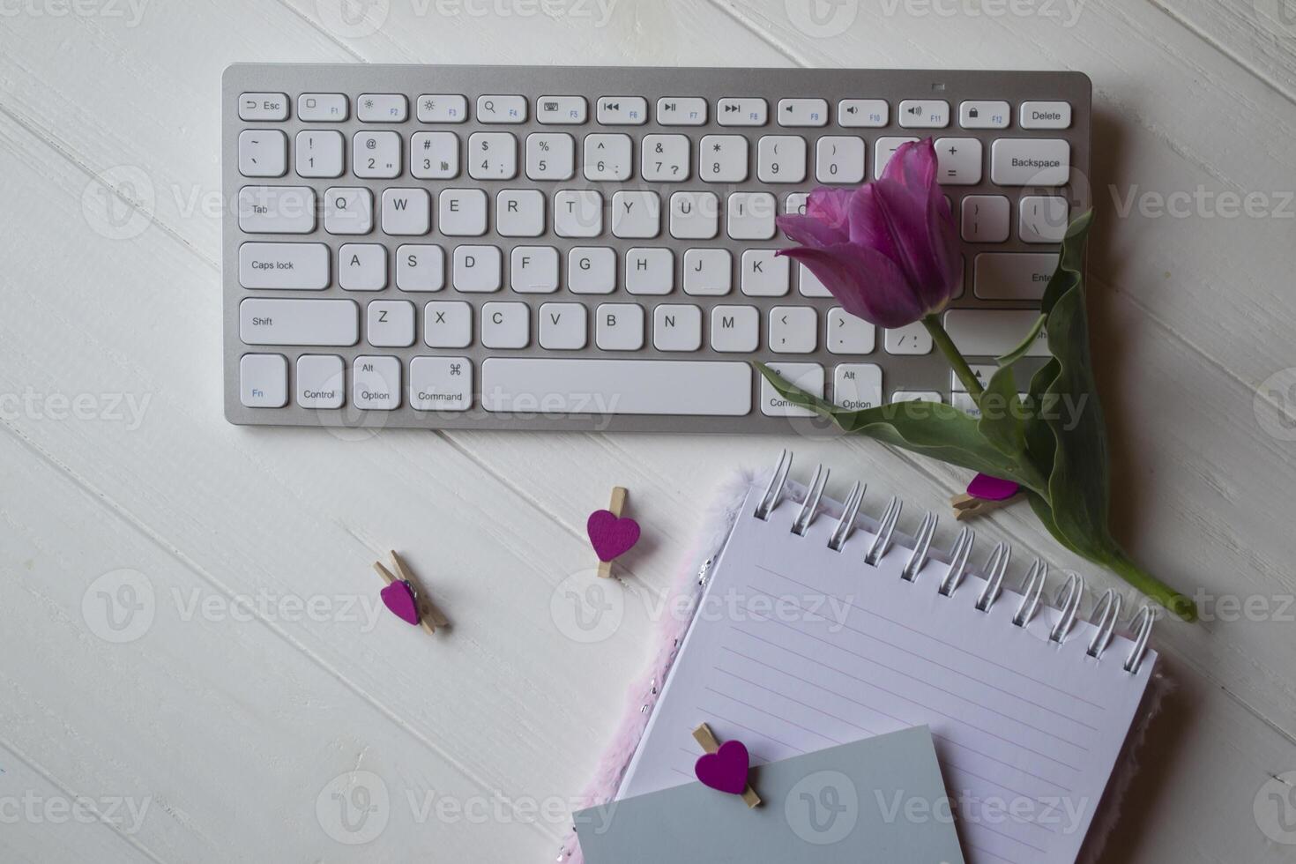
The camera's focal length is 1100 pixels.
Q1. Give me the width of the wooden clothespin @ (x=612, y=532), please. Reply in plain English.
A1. The estimated width of the wooden clothespin @ (x=612, y=532) is 0.018 metres.

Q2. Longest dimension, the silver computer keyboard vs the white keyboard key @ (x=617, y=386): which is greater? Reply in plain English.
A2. Going by longest dimension, the larger of the silver computer keyboard and the white keyboard key @ (x=617, y=386) is the silver computer keyboard.

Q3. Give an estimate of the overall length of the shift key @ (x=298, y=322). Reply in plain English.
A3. The overall length of the shift key @ (x=298, y=322) works out to 0.040 metres.

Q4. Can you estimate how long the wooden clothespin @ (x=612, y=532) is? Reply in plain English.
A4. In real life, the wooden clothespin @ (x=612, y=532) is about 0.031 metres long.

